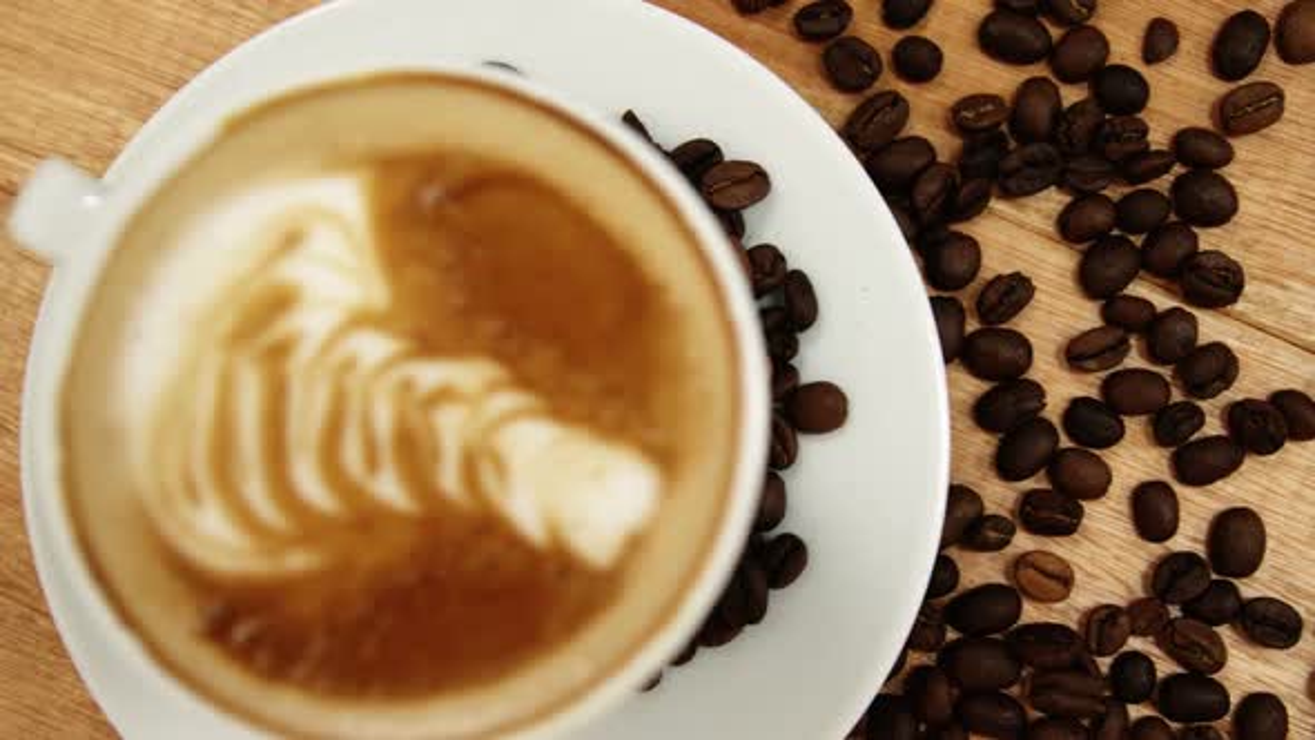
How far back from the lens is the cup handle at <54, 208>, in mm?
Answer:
226
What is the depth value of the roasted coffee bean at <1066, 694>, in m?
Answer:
0.29
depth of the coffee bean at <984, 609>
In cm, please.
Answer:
29
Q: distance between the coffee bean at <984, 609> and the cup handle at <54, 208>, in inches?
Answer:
6
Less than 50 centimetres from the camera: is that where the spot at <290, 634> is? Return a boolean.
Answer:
true
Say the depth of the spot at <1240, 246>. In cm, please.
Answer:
30
